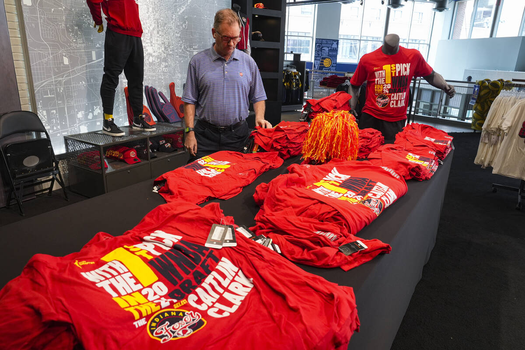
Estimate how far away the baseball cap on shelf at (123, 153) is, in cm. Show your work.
Edge pixels: (105, 153), (141, 160)
Physical size ≈ 39.4 cm
Size in the image = √((141 - 105)² + (160 - 153)²) = 37 px
Focal length ≈ 340 px
Depth = focal length · physical size / size in the image = 340 · 39.4 / 37 = 362.1 cm
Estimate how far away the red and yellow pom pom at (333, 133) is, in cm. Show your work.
Edge pixels: (303, 141), (358, 141)
Physical size ≈ 29.3 cm
Size in the image = 358 - 303 = 55 px
Depth = focal length · physical size / size in the image = 340 · 29.3 / 55 = 181.1 cm
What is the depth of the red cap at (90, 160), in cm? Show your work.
Edge pixels: (77, 160), (105, 161)
Physical size ≈ 28.5 cm
Size in the image = √((105 - 77)² + (161 - 160)²) = 28 px
Depth = focal length · physical size / size in the image = 340 · 28.5 / 28 = 346.1 cm
